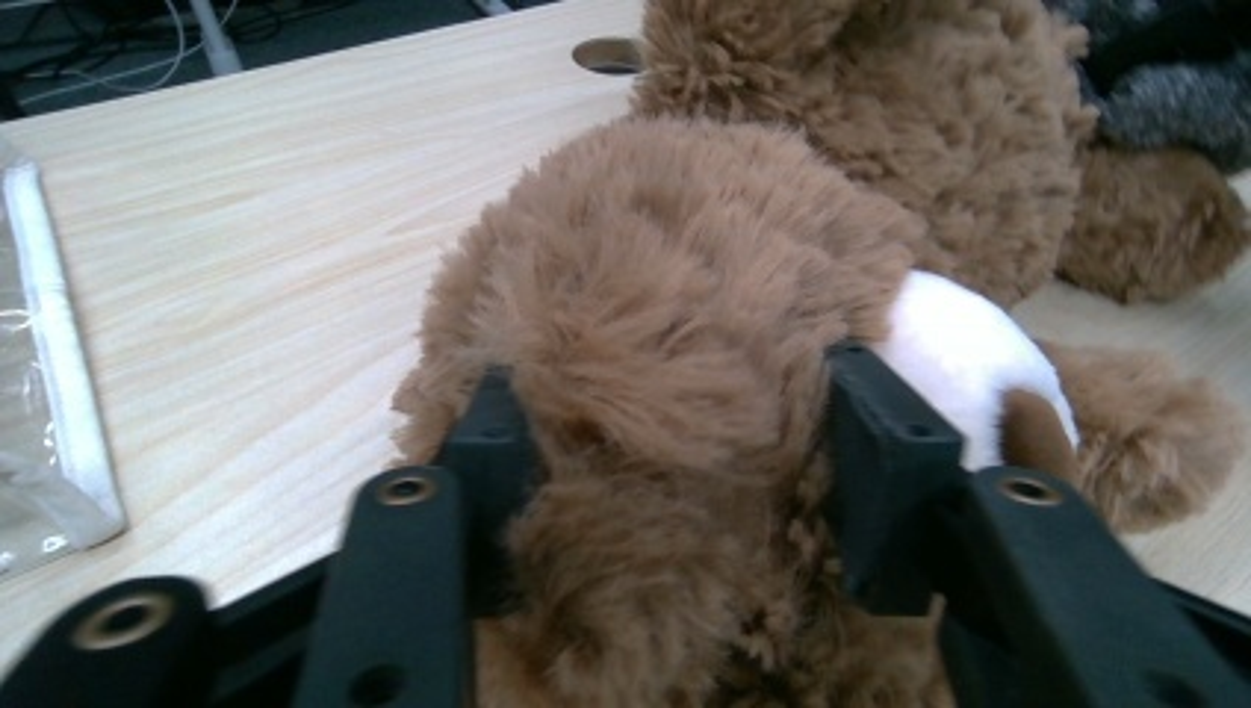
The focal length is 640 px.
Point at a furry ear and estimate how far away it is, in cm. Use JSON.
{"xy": [1161, 429], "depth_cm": 14.5}
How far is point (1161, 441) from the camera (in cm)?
14.3
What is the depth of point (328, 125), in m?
0.304
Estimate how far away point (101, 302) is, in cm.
22.2
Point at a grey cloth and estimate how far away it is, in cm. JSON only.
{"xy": [1175, 104], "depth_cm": 20.7}
